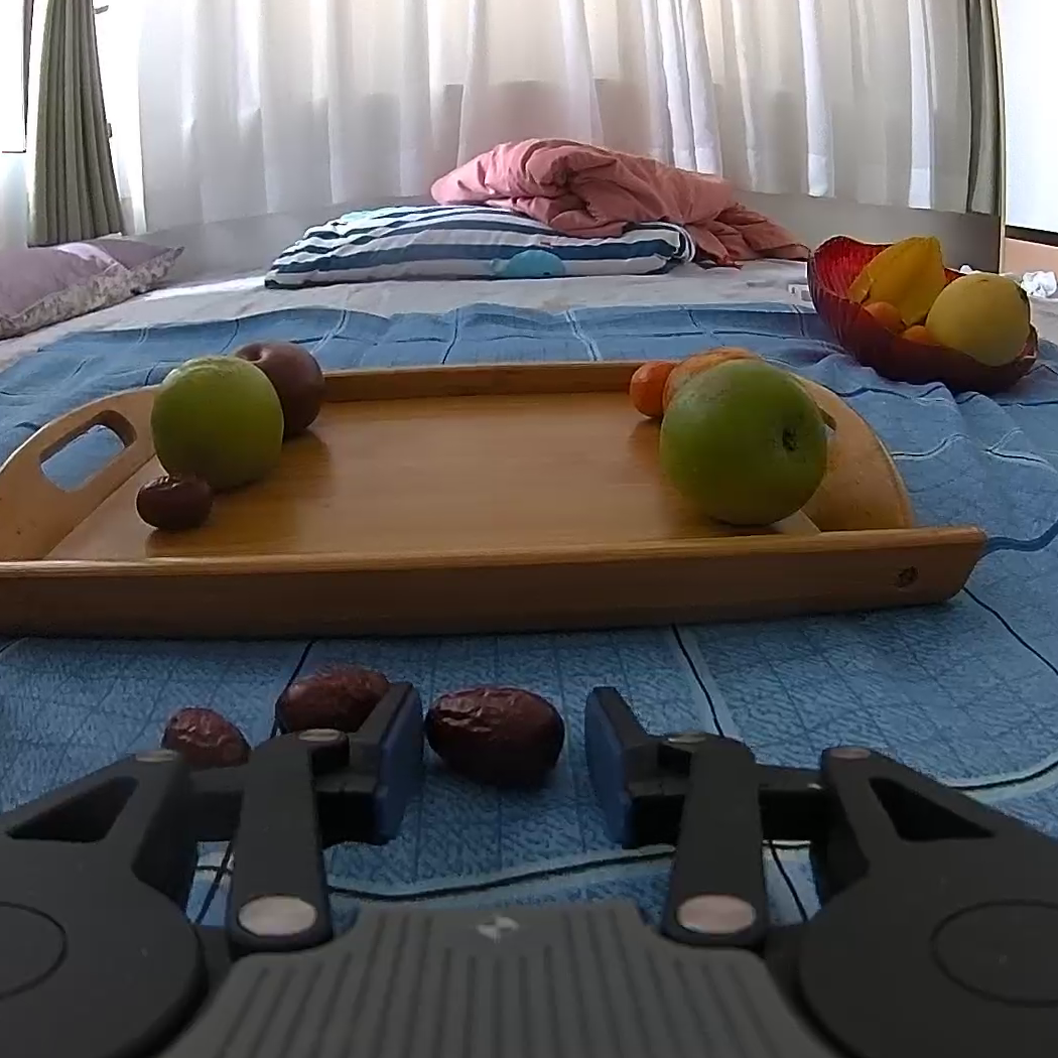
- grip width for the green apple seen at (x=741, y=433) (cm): 5.9
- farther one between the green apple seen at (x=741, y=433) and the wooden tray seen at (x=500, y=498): wooden tray
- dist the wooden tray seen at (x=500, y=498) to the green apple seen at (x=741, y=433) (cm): 10.1
